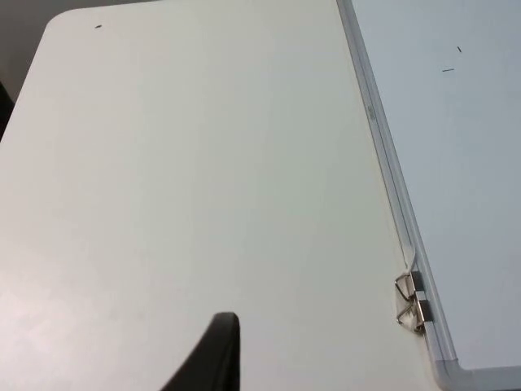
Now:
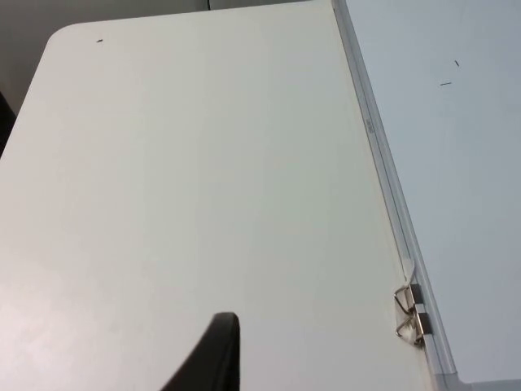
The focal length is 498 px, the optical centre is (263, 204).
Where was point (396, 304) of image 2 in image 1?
[397, 291]
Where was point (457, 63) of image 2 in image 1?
[459, 49]
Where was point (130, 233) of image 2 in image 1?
[129, 220]
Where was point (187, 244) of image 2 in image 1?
[187, 232]
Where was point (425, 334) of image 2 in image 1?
[425, 321]
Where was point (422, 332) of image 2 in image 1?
[423, 319]
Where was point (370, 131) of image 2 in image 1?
[372, 118]
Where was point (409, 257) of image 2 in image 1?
[410, 244]
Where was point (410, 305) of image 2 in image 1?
[411, 293]
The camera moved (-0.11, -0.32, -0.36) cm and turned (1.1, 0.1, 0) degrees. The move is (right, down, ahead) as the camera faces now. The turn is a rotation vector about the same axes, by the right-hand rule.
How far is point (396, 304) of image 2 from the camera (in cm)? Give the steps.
Same point in image 1: (397, 291)
Lens distortion: small
Without the rotation = (397, 291) rotated by (-1.1, -0.1, 0) degrees = (397, 301)
Disparity in y = 301 - 304 = -3 px, too small to triangulate
Depth by eye ~ 42.4 cm
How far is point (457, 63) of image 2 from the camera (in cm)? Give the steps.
Same point in image 1: (459, 49)
Lens distortion: small
Without the rotation = (459, 49) rotated by (-1.1, -0.1, 0) degrees = (457, 60)
Disparity in y = 60 - 63 = -3 px, too small to triangulate
Depth by eye ~ 60.8 cm
